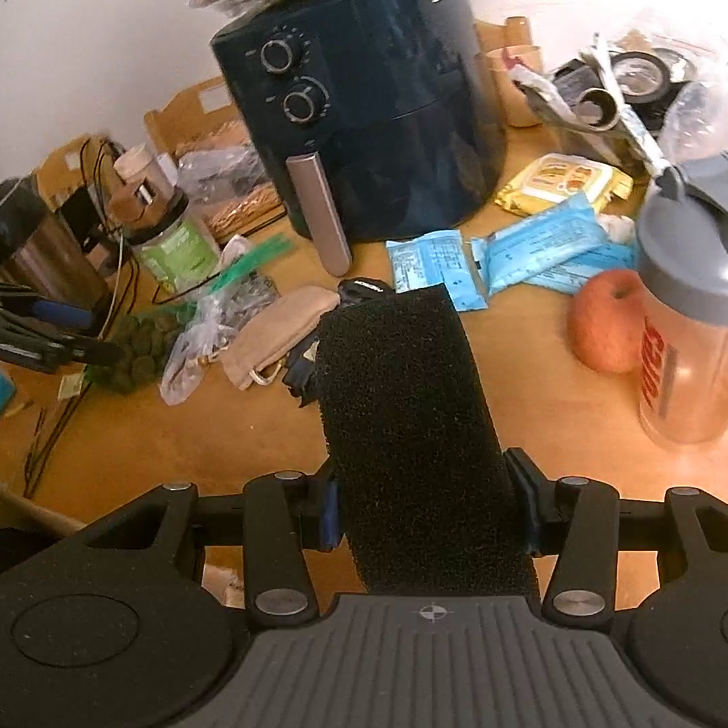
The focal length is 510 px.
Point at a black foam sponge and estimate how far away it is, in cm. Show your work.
Location: (416, 420)
Opposite edges: (331, 465), (493, 424)
Apparent size = √((493 − 331)² + (465 − 424)²) = 167 px
True size ≈ 3.8 cm
Distance from the camera = focal length × true size / apparent size = 510 × 3.8 / 167 = 11.6 cm
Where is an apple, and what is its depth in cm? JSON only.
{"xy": [608, 329], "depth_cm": 35.0}
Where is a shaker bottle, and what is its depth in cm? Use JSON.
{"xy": [708, 313], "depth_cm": 21.0}
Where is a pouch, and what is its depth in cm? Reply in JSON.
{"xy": [276, 336], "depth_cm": 46.9}
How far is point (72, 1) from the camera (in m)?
0.74
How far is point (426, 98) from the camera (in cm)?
43.8
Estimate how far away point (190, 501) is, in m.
0.09
